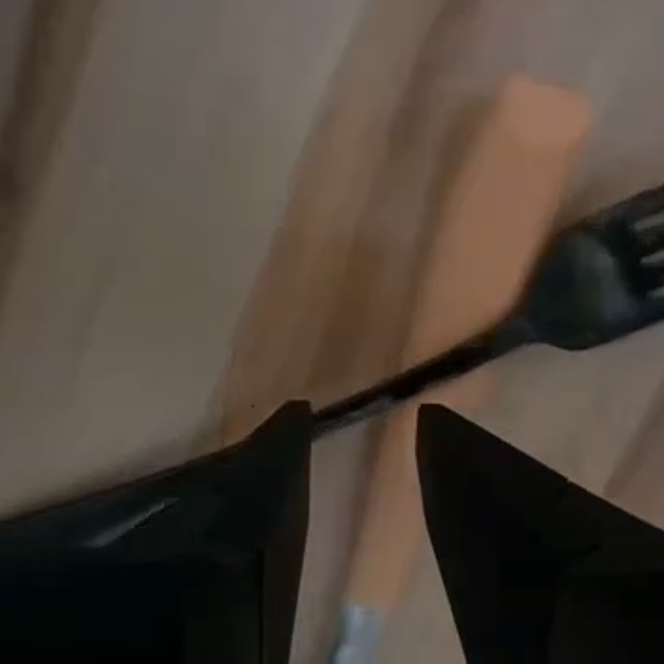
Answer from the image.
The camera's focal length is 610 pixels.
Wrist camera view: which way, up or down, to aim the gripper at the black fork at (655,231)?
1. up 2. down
1
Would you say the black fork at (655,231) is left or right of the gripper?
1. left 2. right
2
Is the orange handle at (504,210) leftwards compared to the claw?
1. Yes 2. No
2
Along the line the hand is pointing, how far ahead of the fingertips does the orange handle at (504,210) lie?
1.7 cm
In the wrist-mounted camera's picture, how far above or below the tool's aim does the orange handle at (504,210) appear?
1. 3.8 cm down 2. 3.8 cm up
2
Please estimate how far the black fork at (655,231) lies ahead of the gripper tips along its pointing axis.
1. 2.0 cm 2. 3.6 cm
1
